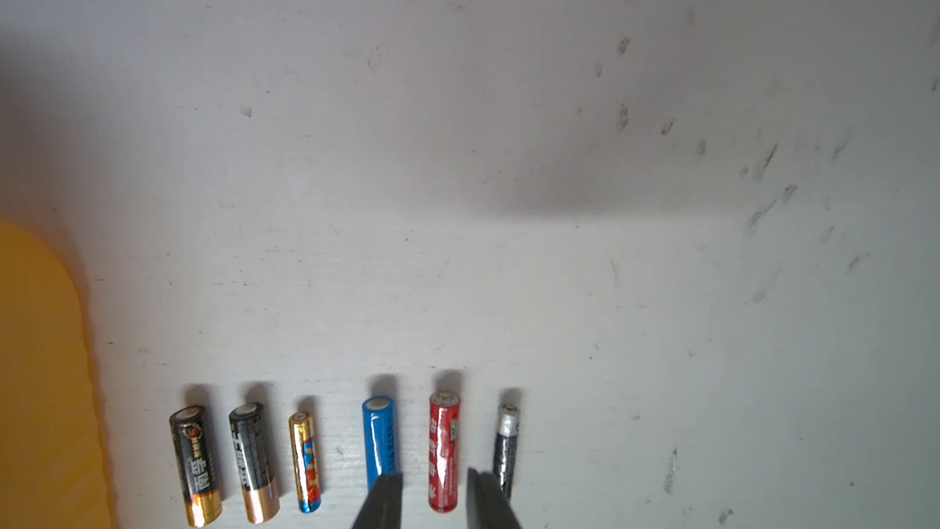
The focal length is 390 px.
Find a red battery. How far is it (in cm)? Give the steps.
Position in the image: (446, 400)
Edges: (443, 512), (445, 390)
Span in pixels = sqrt((445 - 443)^2 + (512 - 390)^2) = 122 px
Real span ≈ 5.0 cm
Distance = focal length * real span / span in pixels = 390 * 5.0 / 122 = 16.0 cm
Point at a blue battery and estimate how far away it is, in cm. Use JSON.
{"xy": [380, 405], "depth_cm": 16.5}
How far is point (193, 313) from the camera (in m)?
0.17
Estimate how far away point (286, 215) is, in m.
0.16
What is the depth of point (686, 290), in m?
0.16
